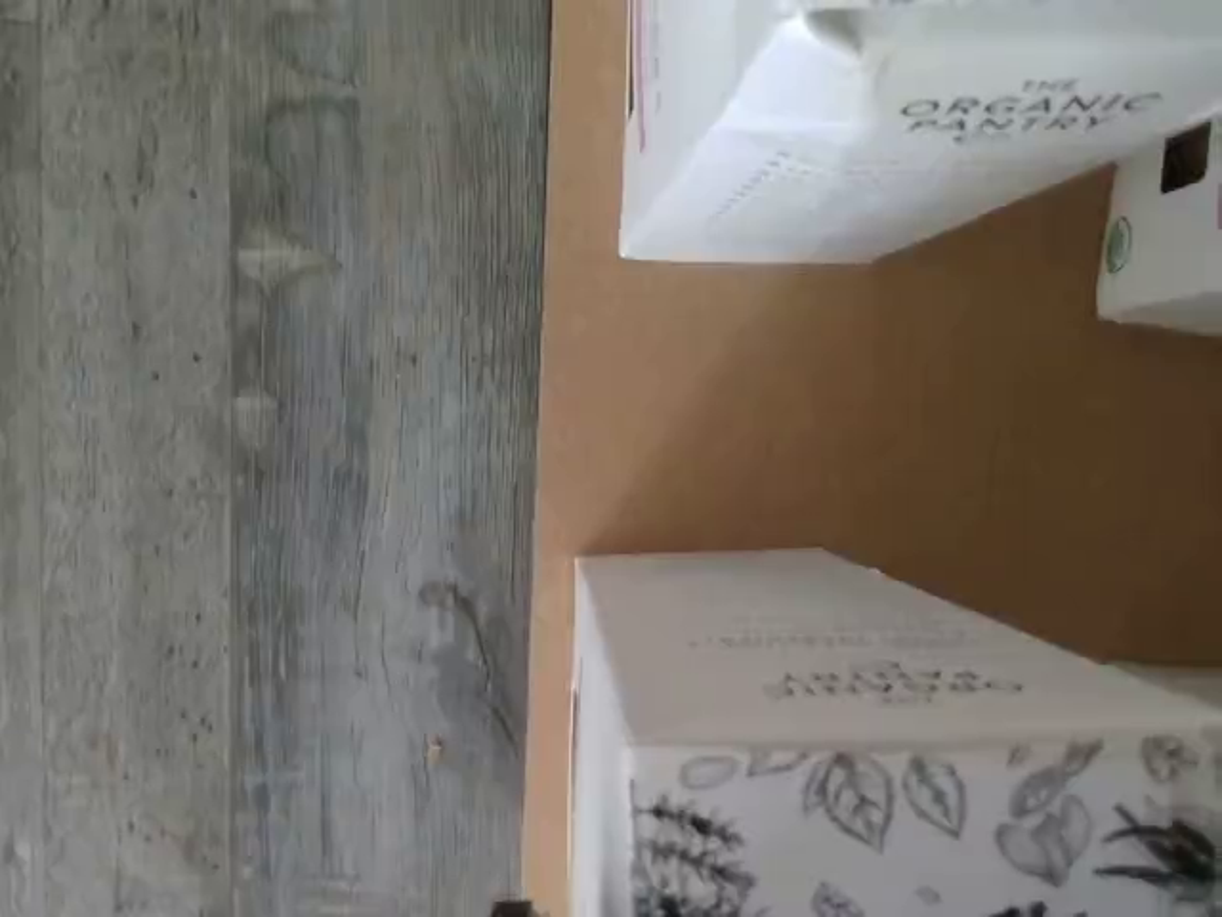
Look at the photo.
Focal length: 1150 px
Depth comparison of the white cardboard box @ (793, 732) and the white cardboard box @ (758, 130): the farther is the white cardboard box @ (758, 130).
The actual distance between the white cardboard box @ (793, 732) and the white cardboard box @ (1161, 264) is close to 20.0 cm.
